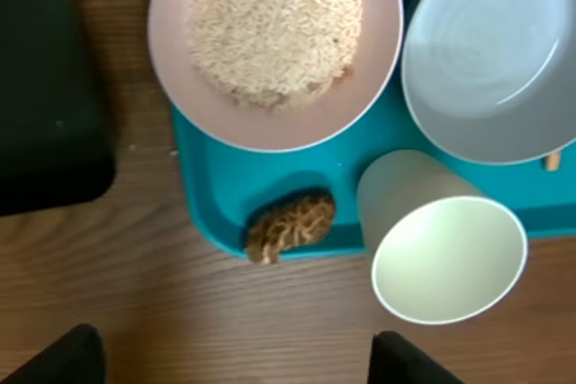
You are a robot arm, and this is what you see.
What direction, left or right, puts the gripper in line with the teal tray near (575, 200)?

Right.

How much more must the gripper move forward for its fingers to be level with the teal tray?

8.5 inches.

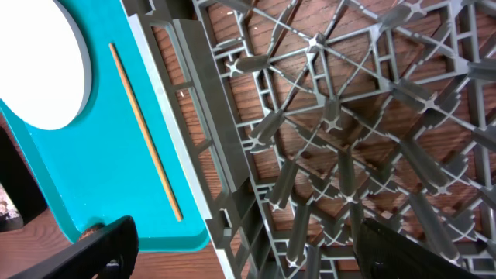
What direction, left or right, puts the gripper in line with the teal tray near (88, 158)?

Left.

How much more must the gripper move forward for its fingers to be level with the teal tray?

10.0 inches.

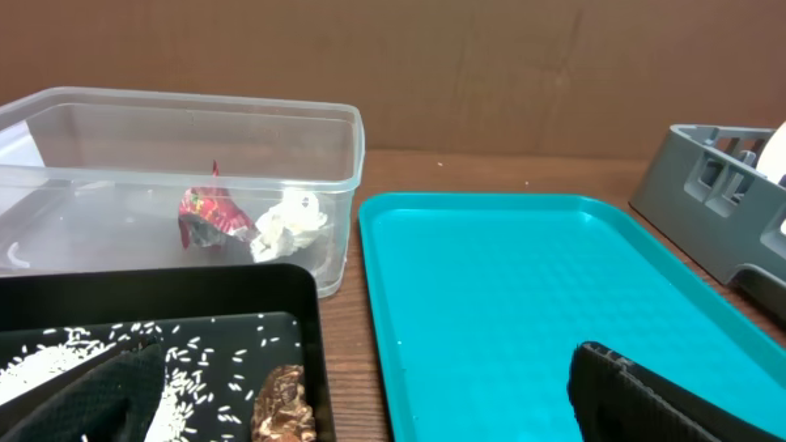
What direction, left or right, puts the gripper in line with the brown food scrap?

Left.

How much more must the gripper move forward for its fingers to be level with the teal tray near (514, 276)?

9.8 inches.

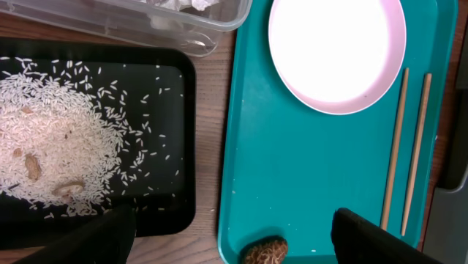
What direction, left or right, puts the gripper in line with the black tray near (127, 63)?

Left.

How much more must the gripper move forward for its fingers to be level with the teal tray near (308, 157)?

7.7 inches.

